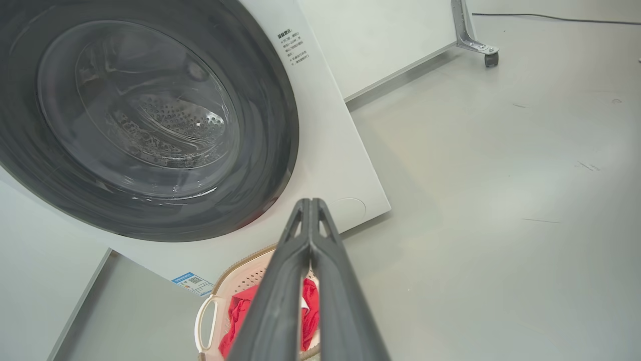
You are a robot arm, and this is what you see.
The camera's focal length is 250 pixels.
Depth comparison of the basket at (x=245, y=278) and the spot at pixel (x=373, y=119): the farther is the spot at pixel (x=373, y=119).
distance from the spot at pixel (x=562, y=142) to the basket at (x=245, y=278) is roughly 80.6 cm
Depth comparison of the spot at pixel (x=118, y=347) and the spot at pixel (x=100, y=208): the farther is the spot at pixel (x=118, y=347).
Taking depth into account, the spot at pixel (x=406, y=50) and the spot at pixel (x=118, y=347) are 148.8 cm apart.
The spot at pixel (x=406, y=50) lies at roughly 97.5 cm from the camera.
From the look of it, the spot at pixel (x=562, y=142) is 55.9 cm from the camera.
From the viewpoint of this photo, the spot at pixel (x=62, y=282) is 89.9 cm away.
